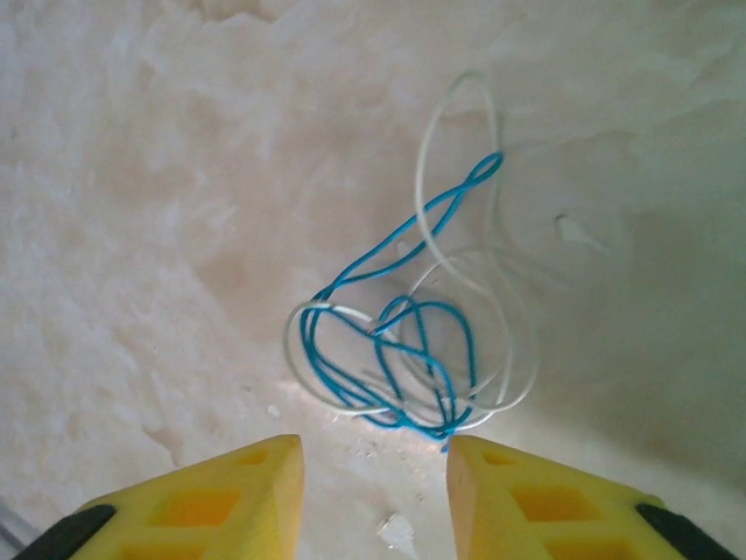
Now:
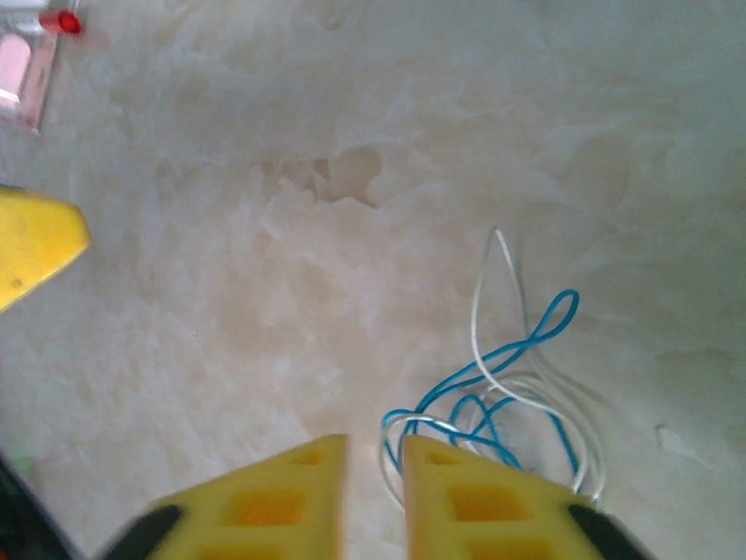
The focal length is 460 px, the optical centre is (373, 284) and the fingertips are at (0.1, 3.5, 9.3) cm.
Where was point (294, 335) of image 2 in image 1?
[182, 177]
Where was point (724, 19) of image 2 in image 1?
out of view
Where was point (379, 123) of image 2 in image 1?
out of view
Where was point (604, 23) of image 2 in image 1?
out of view
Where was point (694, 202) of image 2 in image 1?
out of view
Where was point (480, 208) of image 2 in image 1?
[386, 7]
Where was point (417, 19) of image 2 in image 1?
out of view
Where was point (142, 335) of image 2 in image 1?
[7, 204]
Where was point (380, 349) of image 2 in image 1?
[277, 178]
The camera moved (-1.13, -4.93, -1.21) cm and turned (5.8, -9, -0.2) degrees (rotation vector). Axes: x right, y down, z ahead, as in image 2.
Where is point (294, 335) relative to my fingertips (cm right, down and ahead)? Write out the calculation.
In image 1: (182, 177)
Lens distortion: small
Without the rotation = (182, 177) rotated by (-5.8, 9, 0.2) degrees = (265, 229)
Shift in y = 229 - 335 = -106 px
Pixels from centre = 229 - 284 = -55 px
Depth = (focal length * move down - pixels from centre * move ahead) / shift = (460 * (-4.93) - (-55) * (-1.21)) / (-106) = (-2267.8 - 66.55) / (-106) = -2334.35 / (-106) = 22.0 cm
Right of the camera = (x - centre x) * depth / focal length = (294 - 373) * 22.0 / 460 = -3.8 cm
Down from the camera = (y - centre y) * depth / focal length = (335 - 284) * 22.0 / 460 = 2.4 cm
From the fingertips = (right, down, depth) - fingertips = (-3.8, 2.4, 22.0) - (0.1, 3.5, 9.3) = (-3.9, -1.1, 12.7) cm
Is that point where the fingertips would close? no
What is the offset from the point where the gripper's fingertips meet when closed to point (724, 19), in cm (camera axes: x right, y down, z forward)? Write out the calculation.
In image 1: out of view, so can't triangulate
Depth by eye ~ 13.7 cm
Right of the camera ~ 10.6 cm
Down from the camera ~ -8.0 cm
From the fingertips = (right, down, depth) - fingertips = (10.6, -8.0, 13.7) - (0.1, 3.5, 9.3) = (10.5, -11.5, 4.4) cm
Is that point where the fingertips would close? no
